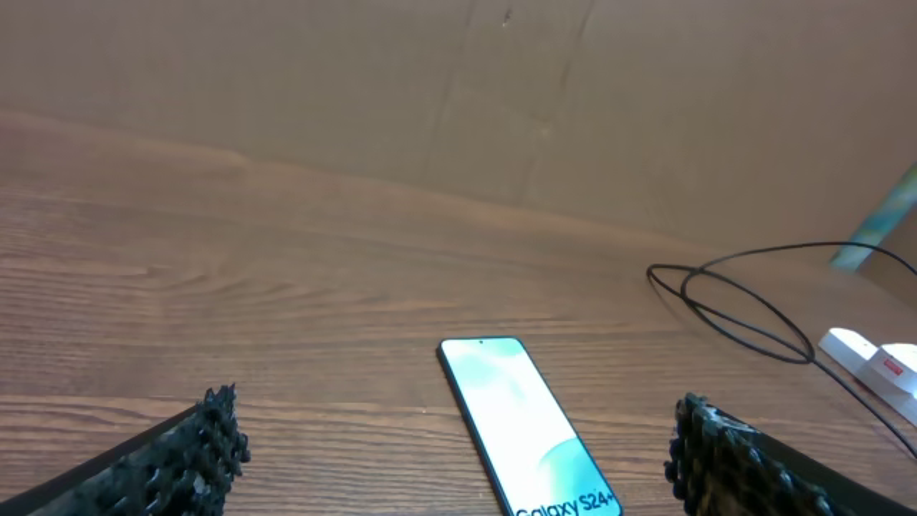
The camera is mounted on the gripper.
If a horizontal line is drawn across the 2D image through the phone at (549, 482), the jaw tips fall above it.
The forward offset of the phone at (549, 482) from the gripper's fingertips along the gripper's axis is 0.125 metres.
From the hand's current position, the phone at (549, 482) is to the right.
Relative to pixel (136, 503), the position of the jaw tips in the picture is higher.
